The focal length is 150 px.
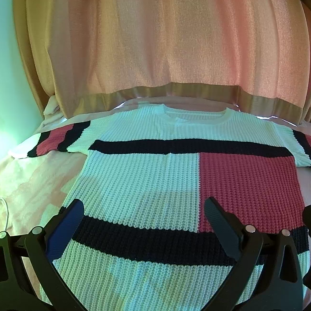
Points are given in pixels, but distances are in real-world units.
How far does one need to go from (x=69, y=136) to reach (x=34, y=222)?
0.251m

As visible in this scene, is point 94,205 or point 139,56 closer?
point 94,205

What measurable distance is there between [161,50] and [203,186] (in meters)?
0.368

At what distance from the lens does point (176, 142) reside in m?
0.305

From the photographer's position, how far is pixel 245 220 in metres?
0.164

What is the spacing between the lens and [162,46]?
33.1 cm

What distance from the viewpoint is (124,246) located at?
0.156 m

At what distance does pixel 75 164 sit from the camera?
287 millimetres

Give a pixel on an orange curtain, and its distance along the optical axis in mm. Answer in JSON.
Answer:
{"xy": [167, 59], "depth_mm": 362}

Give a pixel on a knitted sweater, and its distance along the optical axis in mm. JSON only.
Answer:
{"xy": [143, 182], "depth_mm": 234}

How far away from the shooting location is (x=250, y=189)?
7.88 inches

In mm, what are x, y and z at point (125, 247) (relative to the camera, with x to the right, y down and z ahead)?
(-36, 114, 155)

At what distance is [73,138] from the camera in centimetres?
34.7

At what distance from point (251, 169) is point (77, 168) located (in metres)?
0.340

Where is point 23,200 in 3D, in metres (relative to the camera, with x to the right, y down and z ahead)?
(-0.283, 0.096, 0.211)

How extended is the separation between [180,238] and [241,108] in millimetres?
424

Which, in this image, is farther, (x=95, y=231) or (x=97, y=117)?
(x=97, y=117)

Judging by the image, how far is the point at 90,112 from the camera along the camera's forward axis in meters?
0.460

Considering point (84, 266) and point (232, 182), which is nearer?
point (84, 266)
